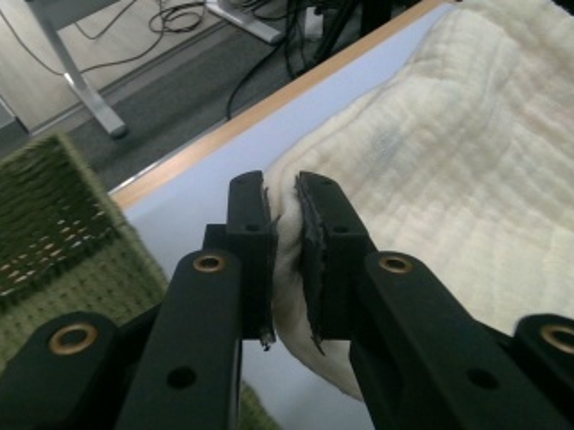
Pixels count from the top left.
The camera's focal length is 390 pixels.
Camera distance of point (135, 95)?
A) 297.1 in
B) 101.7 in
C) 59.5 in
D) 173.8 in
C)
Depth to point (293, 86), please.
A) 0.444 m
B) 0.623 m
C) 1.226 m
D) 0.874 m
A)
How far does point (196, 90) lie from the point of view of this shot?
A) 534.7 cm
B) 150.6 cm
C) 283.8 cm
B)
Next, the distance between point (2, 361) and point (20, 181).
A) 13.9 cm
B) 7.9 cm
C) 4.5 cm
A)
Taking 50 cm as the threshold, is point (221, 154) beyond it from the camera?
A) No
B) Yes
A)
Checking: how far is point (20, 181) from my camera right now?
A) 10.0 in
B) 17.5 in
A)
